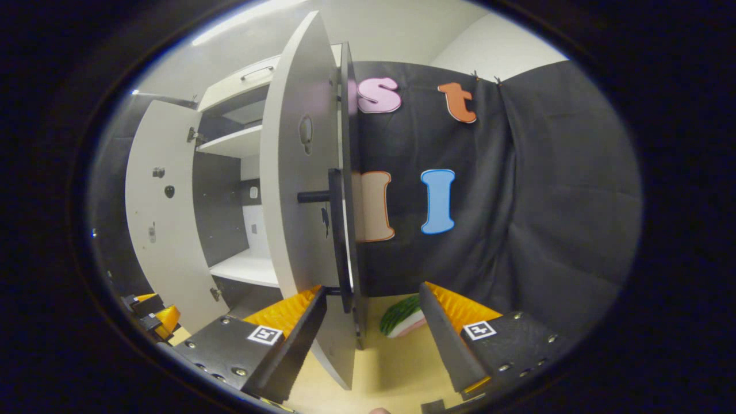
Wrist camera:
Seen from the camera, which is farther off, the spot at (440, 338) or the spot at (383, 99)? the spot at (383, 99)
How far does the spot at (383, 99) sit from the spot at (440, 338)? approx. 84.5 cm
checking depth order, the spot at (522, 250) or the spot at (285, 314) nearer the camera? the spot at (285, 314)
How far does the camera sit from the spot at (409, 279)? approx. 74.1 cm
camera to the spot at (480, 158) distance pls approx. 64.6 cm
i need the depth for the spot at (512, 160) approx. 60.8 cm
